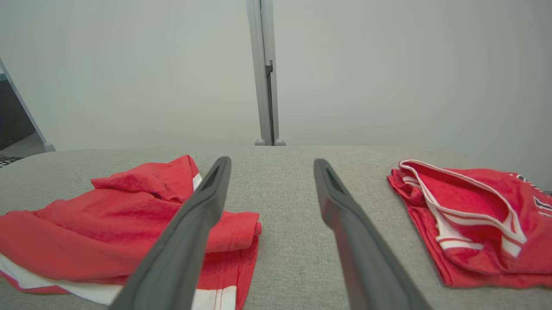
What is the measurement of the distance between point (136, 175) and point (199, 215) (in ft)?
0.689

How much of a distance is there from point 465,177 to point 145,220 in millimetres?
367

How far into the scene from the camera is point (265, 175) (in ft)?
1.095

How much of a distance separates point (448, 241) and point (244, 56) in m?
0.613

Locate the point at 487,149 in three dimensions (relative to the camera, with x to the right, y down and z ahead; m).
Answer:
(0.673, -0.007, 0.640)

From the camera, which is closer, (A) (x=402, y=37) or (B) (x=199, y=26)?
(A) (x=402, y=37)

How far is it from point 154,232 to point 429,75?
2.354 ft

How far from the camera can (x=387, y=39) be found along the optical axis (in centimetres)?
54.5

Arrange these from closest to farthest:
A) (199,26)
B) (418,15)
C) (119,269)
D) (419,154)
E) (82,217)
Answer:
(119,269) → (82,217) → (419,154) → (418,15) → (199,26)

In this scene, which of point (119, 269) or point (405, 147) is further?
point (405, 147)

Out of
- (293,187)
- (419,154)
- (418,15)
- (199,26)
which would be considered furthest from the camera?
(199,26)

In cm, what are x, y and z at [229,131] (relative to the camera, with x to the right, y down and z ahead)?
(-15.8, -7.3, 73.8)

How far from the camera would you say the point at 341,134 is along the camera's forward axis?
692 millimetres

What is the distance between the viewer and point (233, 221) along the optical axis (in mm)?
210

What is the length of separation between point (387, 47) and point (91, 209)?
687 mm

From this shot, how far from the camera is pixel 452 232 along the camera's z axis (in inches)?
8.06

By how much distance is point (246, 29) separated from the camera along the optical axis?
0.581m

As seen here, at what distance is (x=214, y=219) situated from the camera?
0.083m

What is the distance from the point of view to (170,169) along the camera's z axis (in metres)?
0.275

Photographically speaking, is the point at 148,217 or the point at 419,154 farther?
the point at 419,154

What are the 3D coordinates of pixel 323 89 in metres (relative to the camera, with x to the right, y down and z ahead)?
(0.145, -0.188, 0.632)

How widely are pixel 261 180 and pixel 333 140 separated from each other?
0.451 meters

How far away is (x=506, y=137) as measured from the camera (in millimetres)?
612
